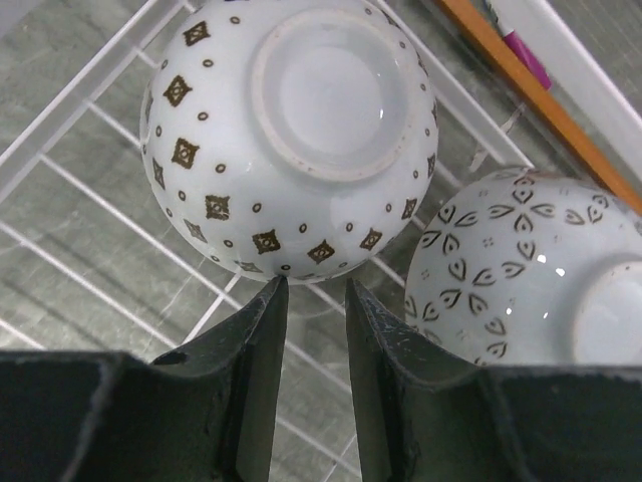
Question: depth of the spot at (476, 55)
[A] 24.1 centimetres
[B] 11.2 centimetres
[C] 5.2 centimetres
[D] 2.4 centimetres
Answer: [A] 24.1 centimetres

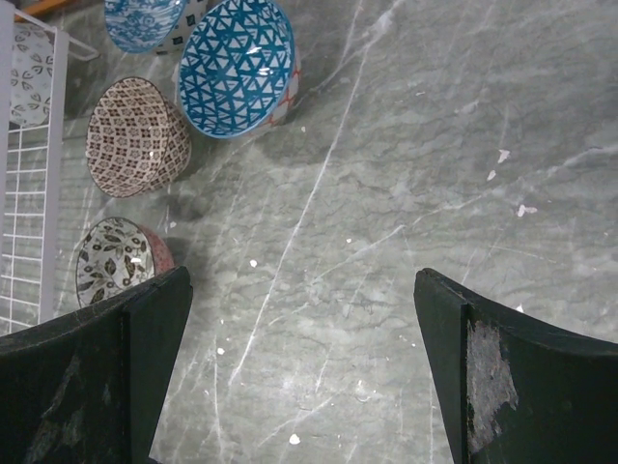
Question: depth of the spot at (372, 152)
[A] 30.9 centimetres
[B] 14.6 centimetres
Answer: [A] 30.9 centimetres

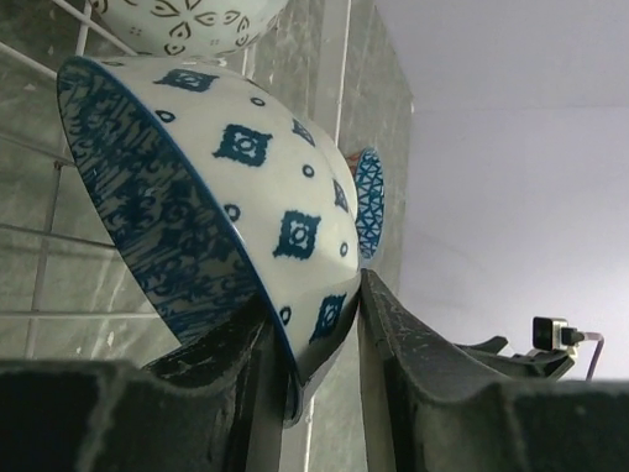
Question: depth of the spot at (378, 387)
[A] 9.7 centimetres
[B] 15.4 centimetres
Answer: [A] 9.7 centimetres

